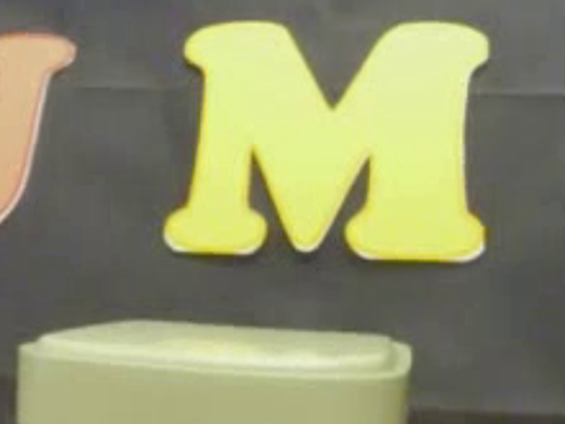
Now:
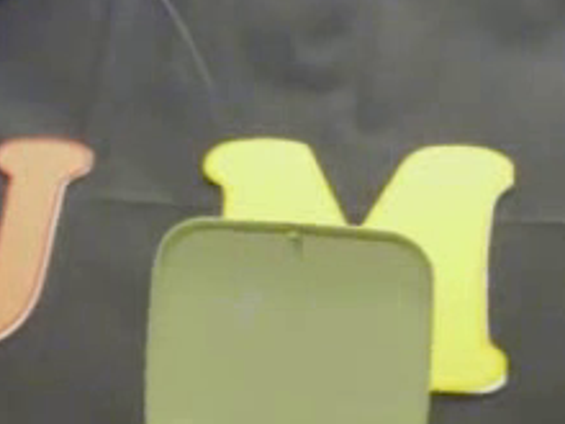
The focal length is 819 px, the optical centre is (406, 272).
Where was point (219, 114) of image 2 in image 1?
[198, 1]
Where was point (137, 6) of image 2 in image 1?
out of view
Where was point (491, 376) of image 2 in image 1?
[469, 245]
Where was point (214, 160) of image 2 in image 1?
[194, 45]
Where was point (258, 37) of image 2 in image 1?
out of view
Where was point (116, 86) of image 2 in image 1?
out of view
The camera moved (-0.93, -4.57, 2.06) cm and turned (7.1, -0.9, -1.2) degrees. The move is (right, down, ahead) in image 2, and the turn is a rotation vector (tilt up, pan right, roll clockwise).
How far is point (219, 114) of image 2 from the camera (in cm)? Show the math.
Match in image 1: (198, 1)
Lens distortion: too large to triangulate
Depth ~ 96.0 cm
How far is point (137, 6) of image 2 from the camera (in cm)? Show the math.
Match in image 1: out of view, so can't triangulate
Depth ~ 98.4 cm
